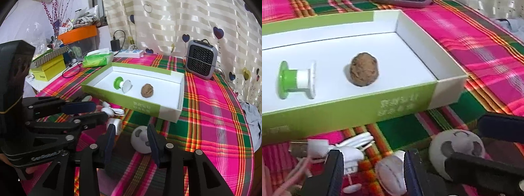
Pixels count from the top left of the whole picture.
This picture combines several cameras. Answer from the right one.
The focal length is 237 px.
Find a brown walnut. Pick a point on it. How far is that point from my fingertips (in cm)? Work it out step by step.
Where the fingertips would meet: at (372, 157), depth ≈ 13.1 cm
Brown walnut: at (364, 75), depth ≈ 21.9 cm
Forward = object depth − fingertip depth = 21.9 − 13.1 = 8.8 cm
Right of the fingertips ≈ -0.7 cm
Down from the fingertips ≈ -5.3 cm
Total distance = √(forward² + right² + down²) = √(8.8² + (-0.7)² + (-5.3)²) = 10.3 cm
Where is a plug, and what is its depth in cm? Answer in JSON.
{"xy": [351, 154], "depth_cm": 15.0}
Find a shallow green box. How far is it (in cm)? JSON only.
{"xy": [312, 127], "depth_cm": 17.2}
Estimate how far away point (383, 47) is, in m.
0.287
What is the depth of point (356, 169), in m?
0.151
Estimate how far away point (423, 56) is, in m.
0.268
